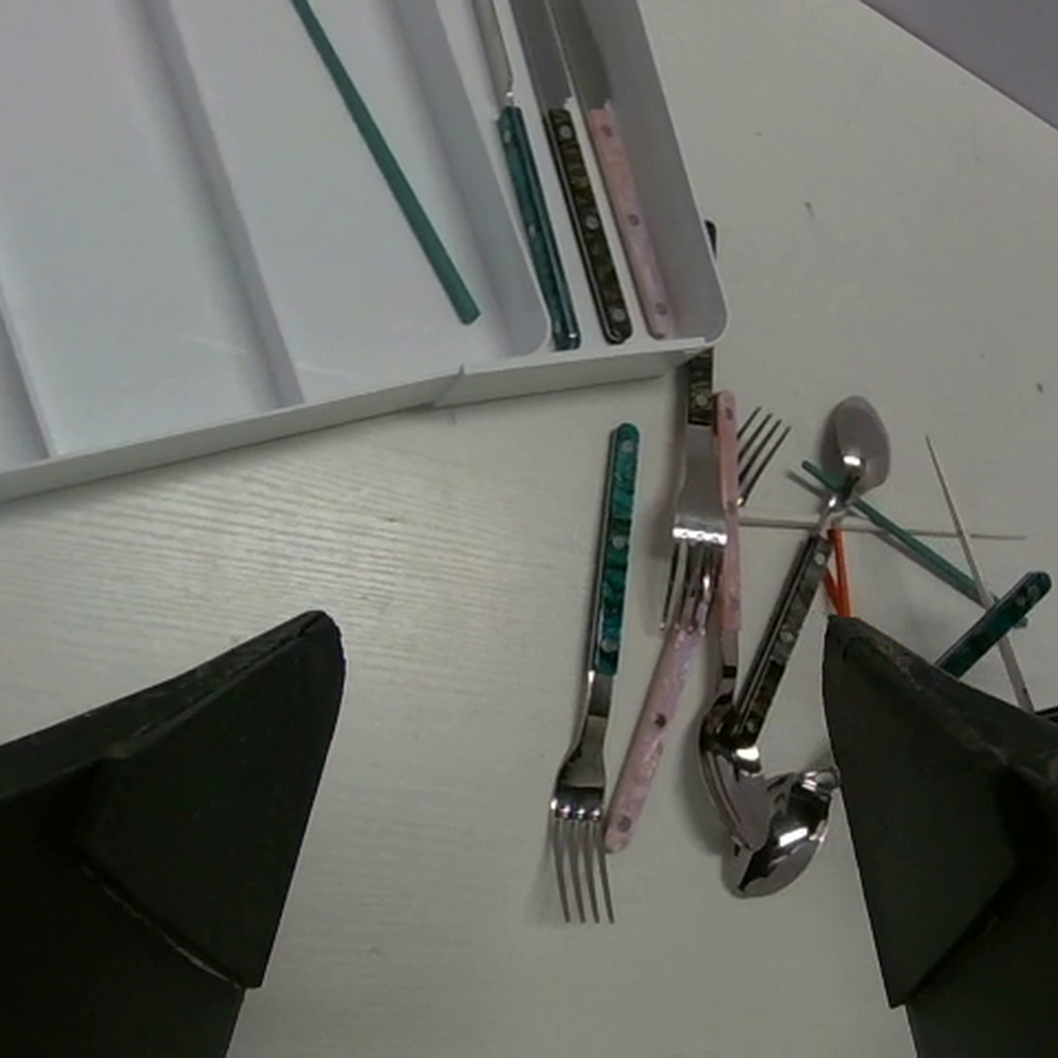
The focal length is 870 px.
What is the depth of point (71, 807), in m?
0.077
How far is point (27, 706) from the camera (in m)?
0.278
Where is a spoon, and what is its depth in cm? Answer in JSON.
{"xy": [765, 869], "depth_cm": 38.4}
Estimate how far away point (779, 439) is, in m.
0.445
